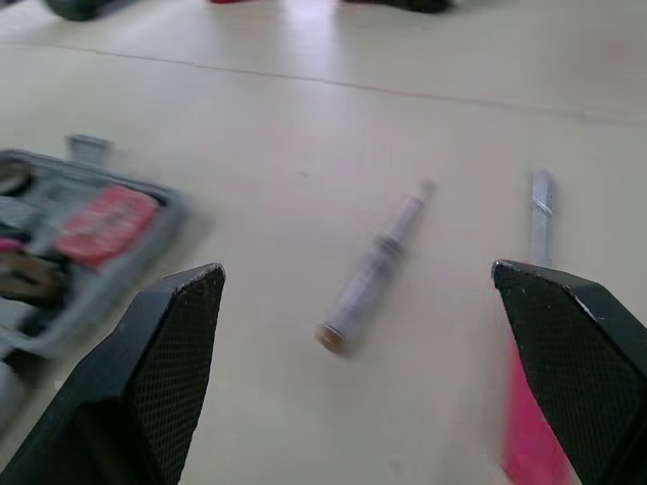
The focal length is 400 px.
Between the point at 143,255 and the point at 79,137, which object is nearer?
the point at 143,255

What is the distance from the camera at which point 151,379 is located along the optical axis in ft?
0.199

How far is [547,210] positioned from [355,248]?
0.358ft

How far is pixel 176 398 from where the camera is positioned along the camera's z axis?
0.068m

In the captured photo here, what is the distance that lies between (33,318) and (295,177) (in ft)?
0.561

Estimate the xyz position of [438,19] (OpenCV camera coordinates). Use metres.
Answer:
(0.121, -0.235, 0.416)

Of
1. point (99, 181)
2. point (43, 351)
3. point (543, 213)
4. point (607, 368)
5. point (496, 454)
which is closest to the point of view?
point (607, 368)

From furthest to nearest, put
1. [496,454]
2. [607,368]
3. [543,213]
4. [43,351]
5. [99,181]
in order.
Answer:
[99,181], [543,213], [43,351], [496,454], [607,368]

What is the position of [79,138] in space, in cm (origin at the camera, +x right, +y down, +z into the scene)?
(-18.0, -7.7, 29.1)

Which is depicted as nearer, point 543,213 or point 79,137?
point 543,213

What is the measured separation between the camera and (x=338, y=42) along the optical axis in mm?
412

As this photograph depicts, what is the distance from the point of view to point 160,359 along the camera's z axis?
2.50 inches

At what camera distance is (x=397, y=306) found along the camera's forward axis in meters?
0.195

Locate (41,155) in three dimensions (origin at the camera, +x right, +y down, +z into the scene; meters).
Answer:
(-0.222, -0.068, 0.310)

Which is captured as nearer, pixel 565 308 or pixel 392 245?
pixel 565 308

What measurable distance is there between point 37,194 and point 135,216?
118mm

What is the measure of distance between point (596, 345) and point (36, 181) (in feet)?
1.205

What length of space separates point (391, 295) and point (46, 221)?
242mm

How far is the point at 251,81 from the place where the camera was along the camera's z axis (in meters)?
0.381

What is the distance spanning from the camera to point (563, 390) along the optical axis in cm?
7.3

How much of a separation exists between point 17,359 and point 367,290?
0.575 feet

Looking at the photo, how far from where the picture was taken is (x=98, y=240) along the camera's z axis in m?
0.232

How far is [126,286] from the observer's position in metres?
0.225
